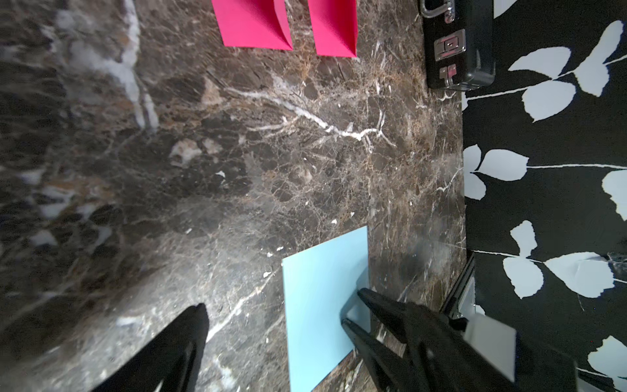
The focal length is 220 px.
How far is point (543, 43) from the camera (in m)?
0.463
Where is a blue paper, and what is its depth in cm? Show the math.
Pixel: (325, 272)
Edge pixels: (324, 242), (328, 373)
Apparent size = sqrt((328 - 324)**2 + (373 - 242)**2) = 131 px
Real size ~ 11.6 cm
Distance from the camera = focal length * real size / apparent size = 220 * 11.6 / 131 = 19.5 cm
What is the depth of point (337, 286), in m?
0.211
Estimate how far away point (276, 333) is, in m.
0.164
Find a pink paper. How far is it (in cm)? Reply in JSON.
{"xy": [253, 25], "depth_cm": 14.5}
